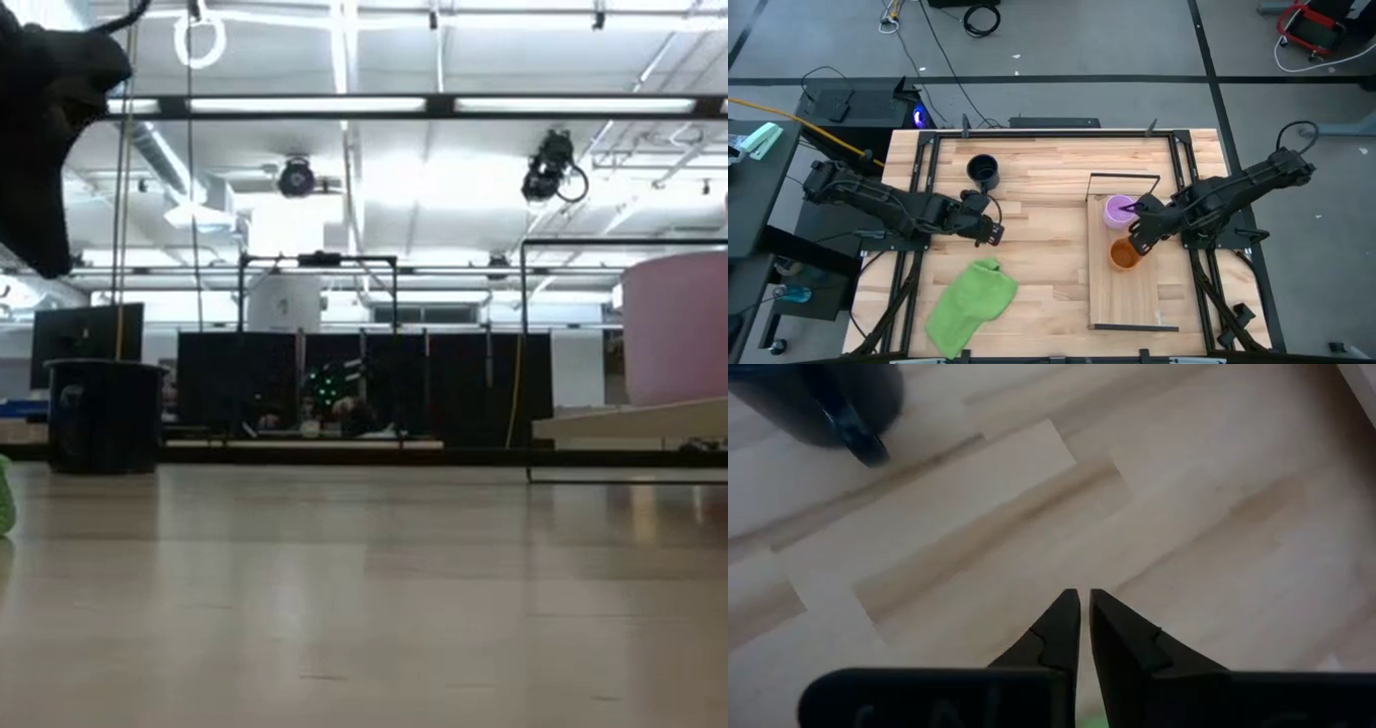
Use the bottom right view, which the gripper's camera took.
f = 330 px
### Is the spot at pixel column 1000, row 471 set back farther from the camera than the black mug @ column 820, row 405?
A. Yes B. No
A. Yes

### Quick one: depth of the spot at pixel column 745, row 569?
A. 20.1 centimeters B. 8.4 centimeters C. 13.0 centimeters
A. 20.1 centimeters

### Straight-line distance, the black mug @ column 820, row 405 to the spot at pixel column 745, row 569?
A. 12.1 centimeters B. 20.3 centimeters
A. 12.1 centimeters

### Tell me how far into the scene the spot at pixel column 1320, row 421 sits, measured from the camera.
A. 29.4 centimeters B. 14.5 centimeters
A. 29.4 centimeters

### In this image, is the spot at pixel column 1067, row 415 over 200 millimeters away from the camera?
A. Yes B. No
A. Yes

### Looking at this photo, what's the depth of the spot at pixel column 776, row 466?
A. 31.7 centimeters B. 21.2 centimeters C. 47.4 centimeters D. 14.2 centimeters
B. 21.2 centimeters

